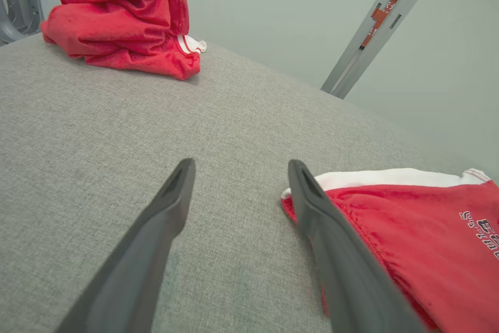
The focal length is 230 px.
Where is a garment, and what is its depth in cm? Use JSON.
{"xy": [117, 27], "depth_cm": 24.3}
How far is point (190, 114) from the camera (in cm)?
24.8
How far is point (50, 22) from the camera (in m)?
0.24
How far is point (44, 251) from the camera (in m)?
0.14
